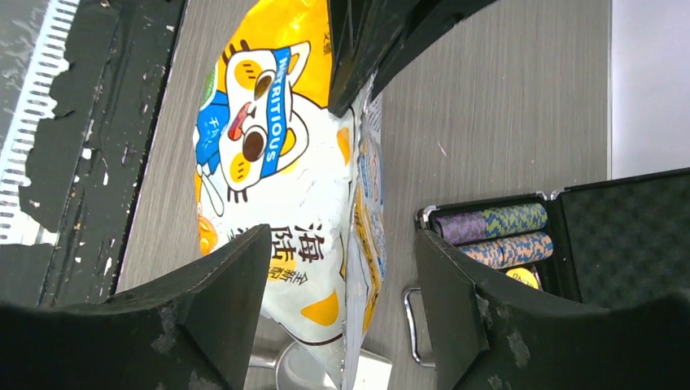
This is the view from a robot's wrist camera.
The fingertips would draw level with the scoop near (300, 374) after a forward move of 0.6 in.
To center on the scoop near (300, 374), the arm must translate left.
